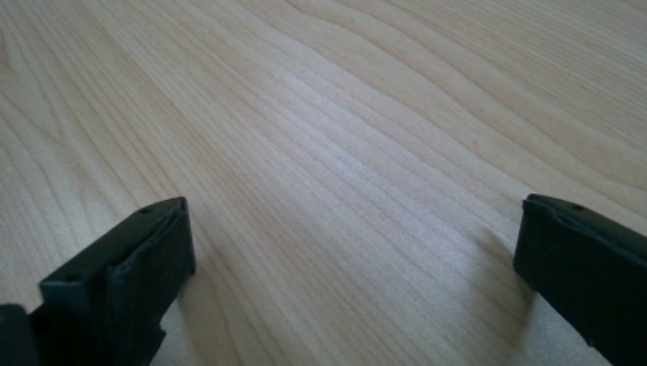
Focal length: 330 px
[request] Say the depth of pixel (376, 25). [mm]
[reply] 143
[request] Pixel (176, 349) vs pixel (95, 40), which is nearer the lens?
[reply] pixel (176, 349)
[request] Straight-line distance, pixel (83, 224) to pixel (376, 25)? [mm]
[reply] 133
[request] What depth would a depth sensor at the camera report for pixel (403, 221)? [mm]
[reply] 102
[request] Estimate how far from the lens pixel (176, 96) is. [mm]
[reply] 125
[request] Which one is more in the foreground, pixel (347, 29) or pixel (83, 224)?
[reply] pixel (83, 224)
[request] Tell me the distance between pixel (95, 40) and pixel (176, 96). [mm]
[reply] 51
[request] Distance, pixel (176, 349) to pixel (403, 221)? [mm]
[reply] 72
